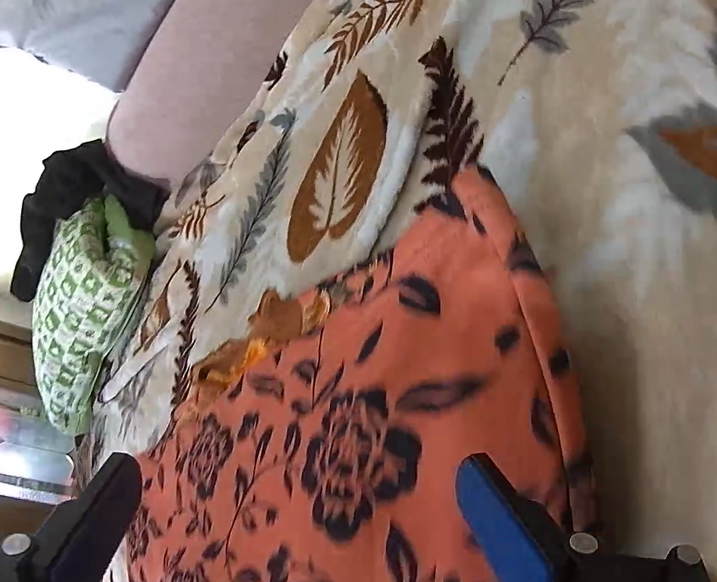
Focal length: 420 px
Which one is less deep in the scene, the spot at (339,159) or the spot at (29,407)?
The spot at (339,159), it seems.
Estimate the camera's range to the spot at (466,495).
The camera is 10.6 centimeters from the spot at (466,495).
farther from camera: the spot at (307,314) or the spot at (205,74)?
The spot at (205,74) is further.
So which is further, the spot at (606,322) or the spot at (177,531)?
The spot at (177,531) lies farther out.
